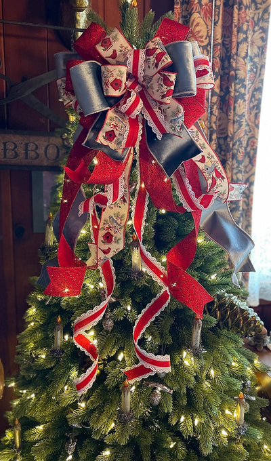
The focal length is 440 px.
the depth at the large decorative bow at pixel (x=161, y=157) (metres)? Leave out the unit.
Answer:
1.005
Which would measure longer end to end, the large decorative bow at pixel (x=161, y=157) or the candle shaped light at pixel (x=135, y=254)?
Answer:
large decorative bow
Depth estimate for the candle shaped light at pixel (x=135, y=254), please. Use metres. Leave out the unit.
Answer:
1.106
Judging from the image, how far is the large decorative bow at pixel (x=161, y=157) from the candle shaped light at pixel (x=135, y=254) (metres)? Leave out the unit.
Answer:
0.254
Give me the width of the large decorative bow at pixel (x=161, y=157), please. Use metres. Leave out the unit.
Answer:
0.404
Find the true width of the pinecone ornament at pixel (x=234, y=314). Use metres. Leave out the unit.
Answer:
0.095
